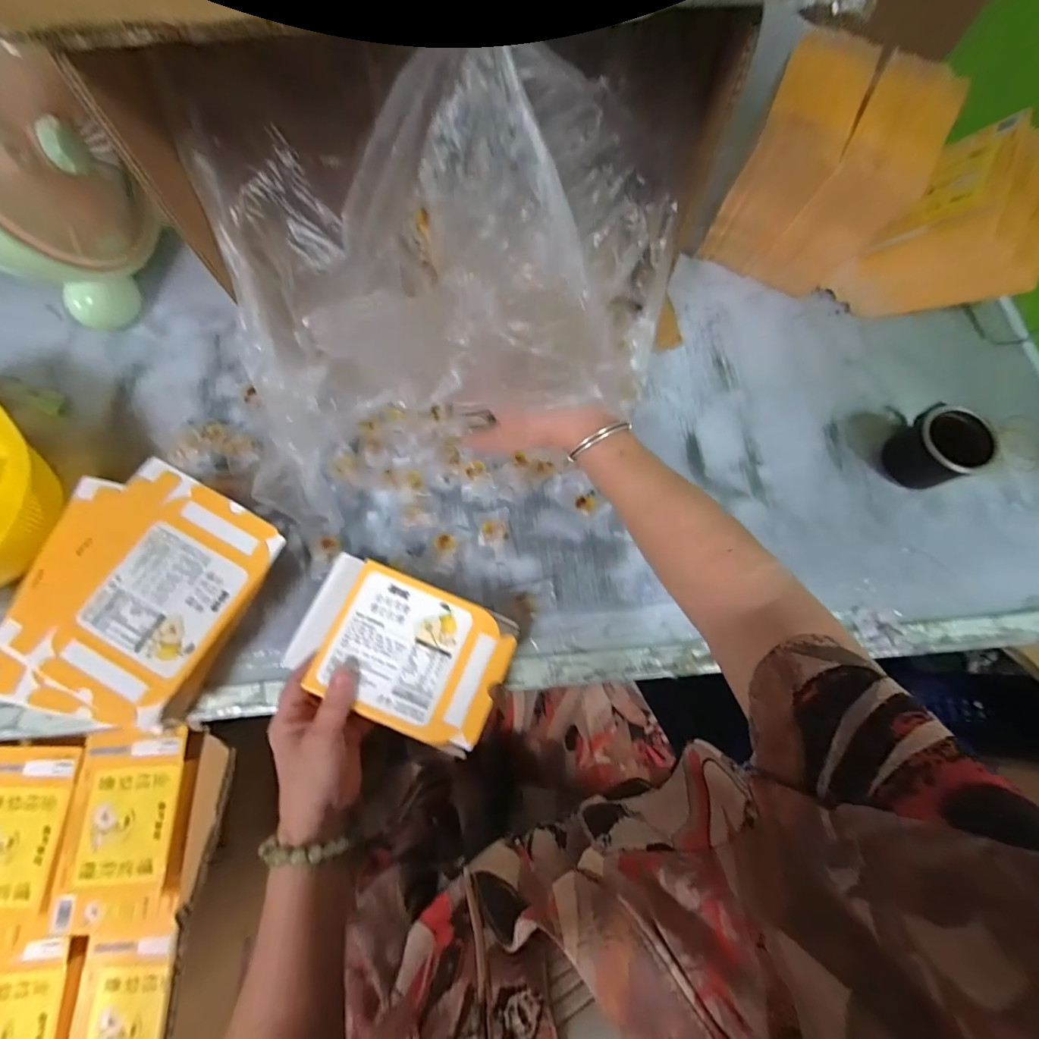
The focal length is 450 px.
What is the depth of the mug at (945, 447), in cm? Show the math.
Endpoints: (879, 468), (992, 429)
Physical span ≈ 11.4 cm
Apparent span = √((992 − 879)² + (468 − 429)²) = 120 px
Distance from the camera = focal length × physical span ÷ apparent span = 450 × 11.4 ÷ 120 = 42.8 cm
